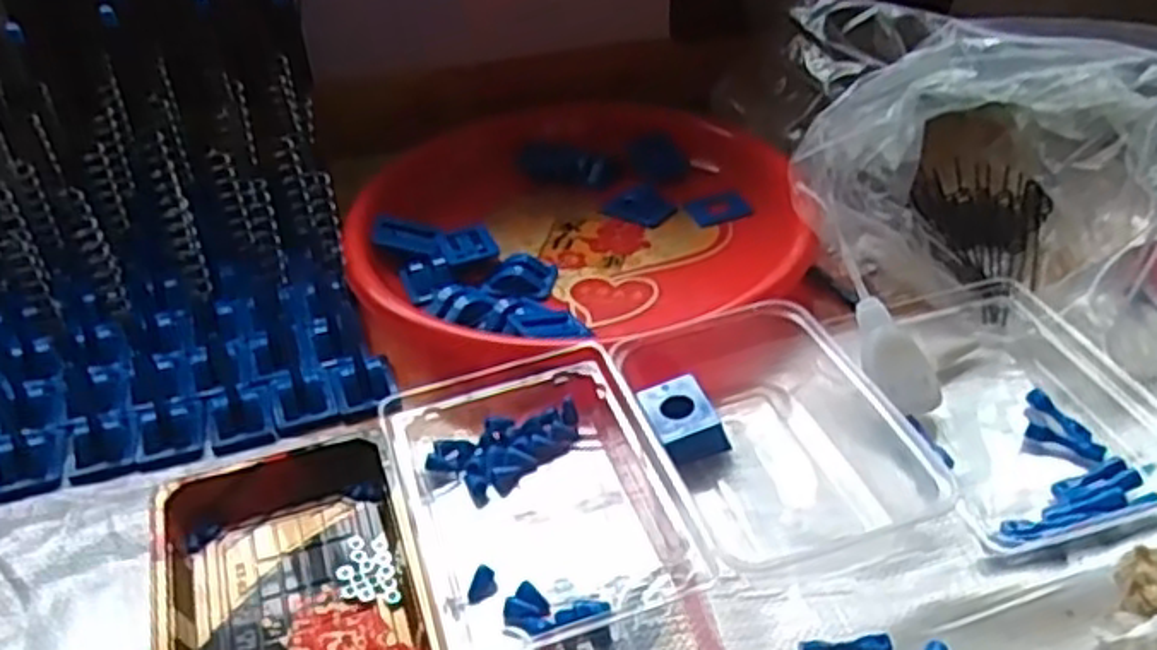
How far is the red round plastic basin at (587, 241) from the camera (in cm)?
66.1
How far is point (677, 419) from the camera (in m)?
0.494
